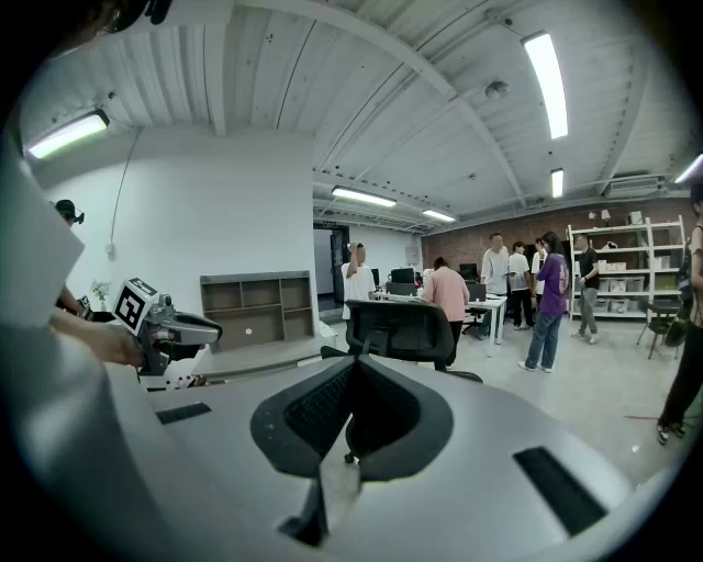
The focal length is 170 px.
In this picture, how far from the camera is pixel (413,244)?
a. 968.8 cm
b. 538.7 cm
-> b.
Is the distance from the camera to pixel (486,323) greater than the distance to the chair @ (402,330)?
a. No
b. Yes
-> b.
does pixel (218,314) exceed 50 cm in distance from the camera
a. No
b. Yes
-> b.
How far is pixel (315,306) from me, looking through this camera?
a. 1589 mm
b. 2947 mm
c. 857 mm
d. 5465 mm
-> a.
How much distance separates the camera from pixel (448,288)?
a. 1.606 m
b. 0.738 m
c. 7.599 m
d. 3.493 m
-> a.
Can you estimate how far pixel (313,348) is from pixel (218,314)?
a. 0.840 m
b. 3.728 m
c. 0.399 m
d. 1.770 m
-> a.
